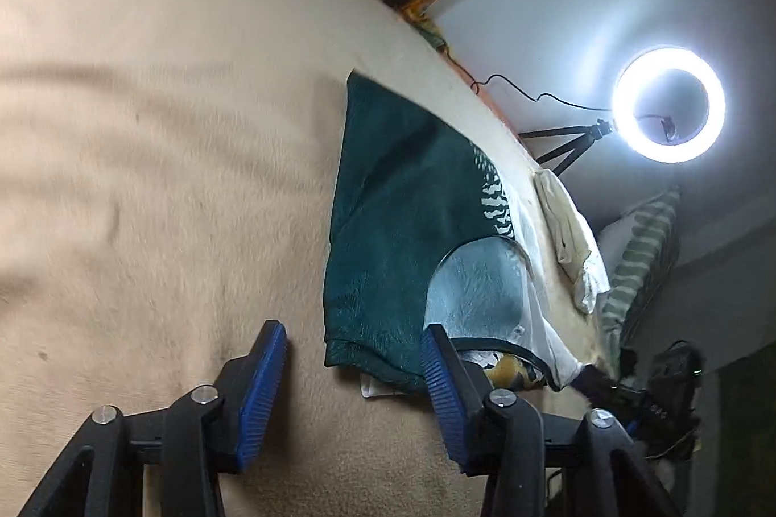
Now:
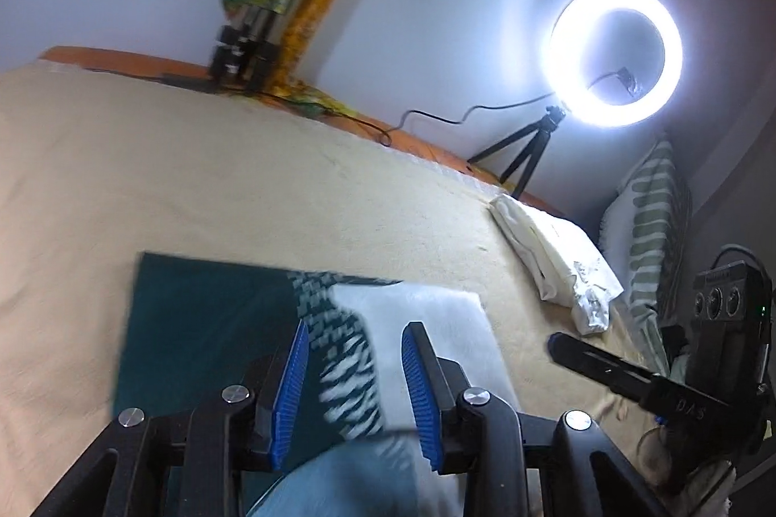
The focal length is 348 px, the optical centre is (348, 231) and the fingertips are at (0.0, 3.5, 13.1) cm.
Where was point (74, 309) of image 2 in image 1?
[293, 97]
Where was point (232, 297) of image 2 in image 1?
[422, 133]
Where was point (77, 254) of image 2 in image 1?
[278, 58]
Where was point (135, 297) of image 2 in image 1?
[347, 109]
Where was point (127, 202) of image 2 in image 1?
[318, 38]
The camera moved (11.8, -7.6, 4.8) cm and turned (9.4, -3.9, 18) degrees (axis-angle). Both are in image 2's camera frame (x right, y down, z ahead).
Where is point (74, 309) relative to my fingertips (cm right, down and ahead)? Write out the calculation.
Same point in image 1: (293, 97)
Lens distortion: too large to triangulate
Depth by eye ~ 14.8 cm
Right of the camera ~ -15.5 cm
Down from the camera ~ 4.4 cm
Offset = (right, down, depth) - fingertips = (-15.5, 4.4, 14.8) - (0.0, 3.5, 13.1) = (-15.5, 0.9, 1.7) cm
Between the fingers? no
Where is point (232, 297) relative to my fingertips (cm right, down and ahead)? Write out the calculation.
Same point in image 1: (422, 133)
Lens distortion: small
With the camera's turn undone = (422, 133) rotated by (-9.4, 3.9, -18) degrees = (419, 170)
Shift in x = 419 - 232 = 187 px
Pixels from centre = 419 - 348 = 71 px
Depth = (focal length * move right - pixels from centre * move ahead) / shift = (348 * 11.8 - 71 * 4.8) / 187 = (4106.4 - 340.8) / 187 = 3765.6 / 187 = 20.1 cm
Right of the camera ~ -7.1 cm
Down from the camera ~ 4.0 cm
Offset = (right, down, depth) - fingertips = (-7.1, 4.0, 20.1) - (0.0, 3.5, 13.1) = (-7.1, 0.5, 7.0) cm
Between the fingers? no
